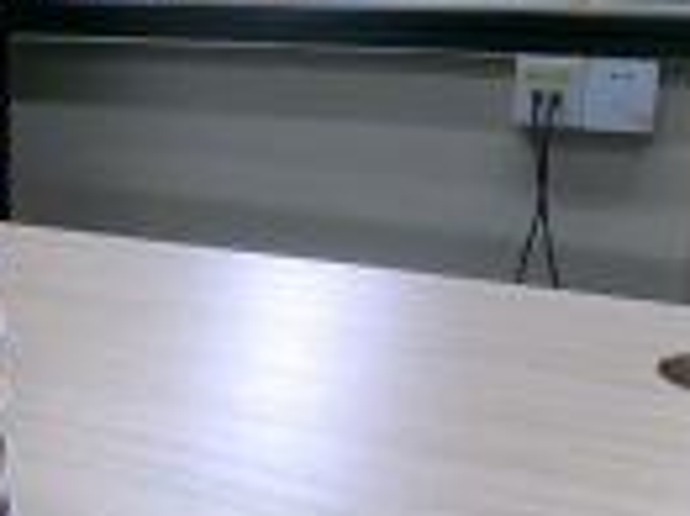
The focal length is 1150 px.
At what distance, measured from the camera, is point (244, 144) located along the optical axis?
1656 millimetres

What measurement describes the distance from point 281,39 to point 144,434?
49.18 inches

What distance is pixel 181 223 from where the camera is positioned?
1.726 m

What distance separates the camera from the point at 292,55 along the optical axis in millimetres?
1595

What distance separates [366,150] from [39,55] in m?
0.550

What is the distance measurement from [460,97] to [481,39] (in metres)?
0.101

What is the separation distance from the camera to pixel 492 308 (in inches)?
19.13

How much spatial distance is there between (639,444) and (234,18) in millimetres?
1302

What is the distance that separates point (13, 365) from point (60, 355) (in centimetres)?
2.0

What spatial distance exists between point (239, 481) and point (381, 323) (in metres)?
0.161

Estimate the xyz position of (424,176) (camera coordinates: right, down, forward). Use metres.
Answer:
(0.102, -0.107, 1.562)

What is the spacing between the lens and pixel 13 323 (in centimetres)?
45.2

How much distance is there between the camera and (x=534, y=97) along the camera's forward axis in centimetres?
145.7

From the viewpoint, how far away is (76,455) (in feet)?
1.077

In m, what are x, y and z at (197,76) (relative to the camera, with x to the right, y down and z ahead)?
(-0.216, -0.260, 1.661)

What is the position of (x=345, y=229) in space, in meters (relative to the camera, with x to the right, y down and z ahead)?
(-0.004, -0.039, 1.624)

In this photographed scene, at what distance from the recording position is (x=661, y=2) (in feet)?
4.649

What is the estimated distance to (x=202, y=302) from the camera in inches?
19.13
